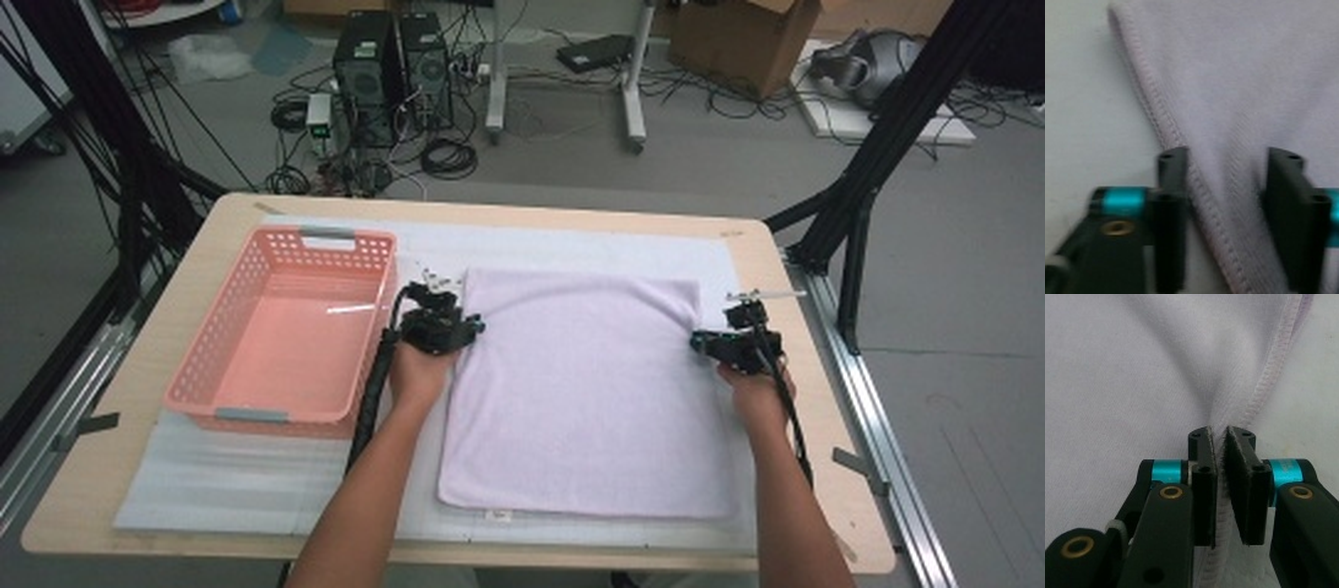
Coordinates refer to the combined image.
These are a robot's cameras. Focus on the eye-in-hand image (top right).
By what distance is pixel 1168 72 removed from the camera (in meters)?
0.127

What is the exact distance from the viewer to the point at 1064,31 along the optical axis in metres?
0.154

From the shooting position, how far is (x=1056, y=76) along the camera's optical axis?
0.138 metres

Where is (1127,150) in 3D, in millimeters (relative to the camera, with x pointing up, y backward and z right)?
(-1, -121, -24)

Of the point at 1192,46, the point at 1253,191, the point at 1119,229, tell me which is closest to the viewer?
the point at 1119,229

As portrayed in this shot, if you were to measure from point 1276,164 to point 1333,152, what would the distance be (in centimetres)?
4.8

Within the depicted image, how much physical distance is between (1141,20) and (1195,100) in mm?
48

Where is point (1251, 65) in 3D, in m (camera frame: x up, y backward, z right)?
(0.034, -0.140, 0.025)

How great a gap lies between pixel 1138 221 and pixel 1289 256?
0.038 metres

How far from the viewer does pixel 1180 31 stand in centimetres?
14.6

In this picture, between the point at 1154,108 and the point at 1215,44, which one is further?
the point at 1215,44

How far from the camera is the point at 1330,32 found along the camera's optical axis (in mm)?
165

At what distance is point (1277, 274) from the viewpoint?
0.273 ft

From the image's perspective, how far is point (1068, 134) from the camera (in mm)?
123

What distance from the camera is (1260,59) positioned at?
0.143 meters

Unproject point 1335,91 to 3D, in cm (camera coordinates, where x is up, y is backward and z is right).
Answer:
(2.4, -14.5, 6.3)

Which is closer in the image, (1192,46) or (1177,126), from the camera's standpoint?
(1177,126)

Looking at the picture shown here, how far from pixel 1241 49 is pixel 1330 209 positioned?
95mm

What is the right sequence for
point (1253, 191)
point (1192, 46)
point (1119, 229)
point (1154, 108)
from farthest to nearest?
point (1192, 46)
point (1154, 108)
point (1253, 191)
point (1119, 229)

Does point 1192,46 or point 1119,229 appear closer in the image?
point 1119,229

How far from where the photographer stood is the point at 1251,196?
0.311 ft

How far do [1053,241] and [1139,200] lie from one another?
0.041 meters
